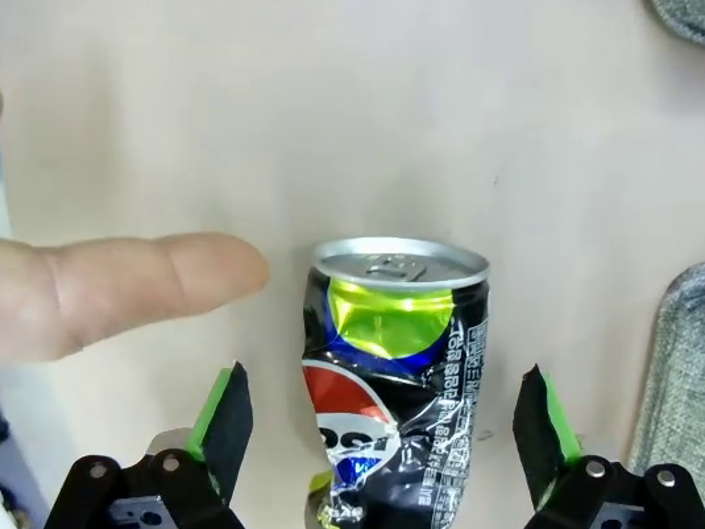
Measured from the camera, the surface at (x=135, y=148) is 16 cm away.
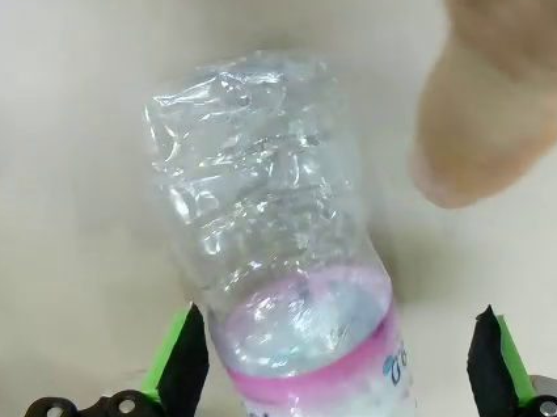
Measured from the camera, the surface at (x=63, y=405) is 10 cm away.
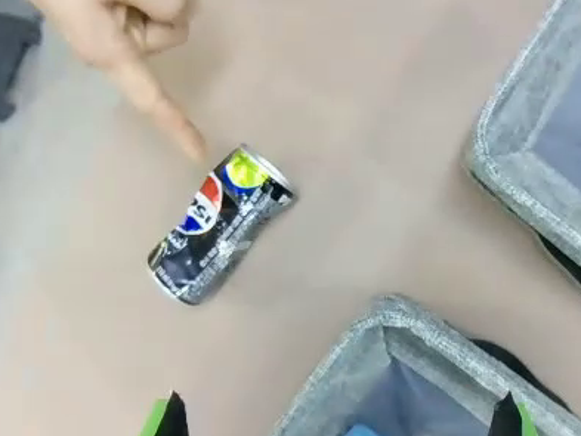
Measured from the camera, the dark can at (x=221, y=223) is 37 cm away.
